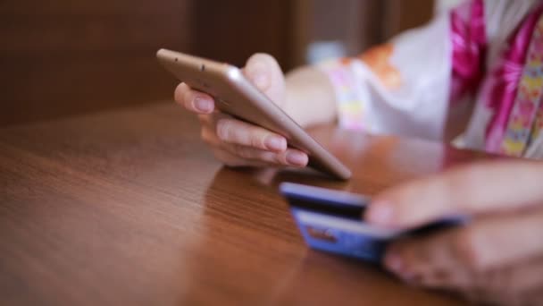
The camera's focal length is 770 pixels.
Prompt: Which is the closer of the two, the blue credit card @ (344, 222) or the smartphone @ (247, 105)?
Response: Going with the blue credit card.

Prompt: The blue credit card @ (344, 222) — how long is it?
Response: 8.5cm.

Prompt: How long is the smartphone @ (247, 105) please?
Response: 12.9cm.

